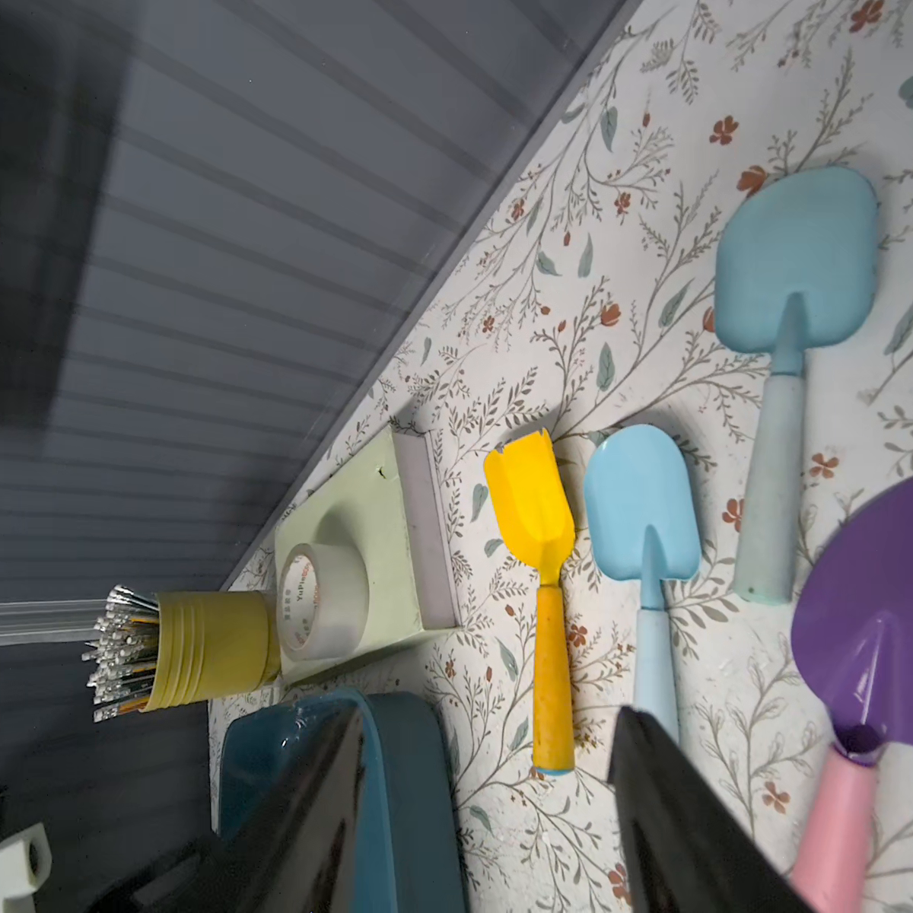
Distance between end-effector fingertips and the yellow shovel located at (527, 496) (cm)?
approx. 28.0 centimetres
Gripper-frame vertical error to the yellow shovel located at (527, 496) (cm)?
down by 10.8 centimetres
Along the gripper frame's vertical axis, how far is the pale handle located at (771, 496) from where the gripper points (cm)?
down by 4.0 centimetres
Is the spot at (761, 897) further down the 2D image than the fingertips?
yes
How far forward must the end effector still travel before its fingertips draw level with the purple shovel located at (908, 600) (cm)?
approx. 9.2 centimetres
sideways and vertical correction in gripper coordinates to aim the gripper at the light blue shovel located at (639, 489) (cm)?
right by 8.5 centimetres, down by 6.9 centimetres
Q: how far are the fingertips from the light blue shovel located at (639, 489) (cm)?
approx. 23.0 centimetres
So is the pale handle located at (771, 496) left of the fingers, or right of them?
right
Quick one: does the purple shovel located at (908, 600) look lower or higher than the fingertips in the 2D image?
higher
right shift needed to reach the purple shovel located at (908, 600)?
yes
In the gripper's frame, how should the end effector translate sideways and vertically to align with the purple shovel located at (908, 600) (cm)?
right by 16.1 centimetres, down by 5.1 centimetres
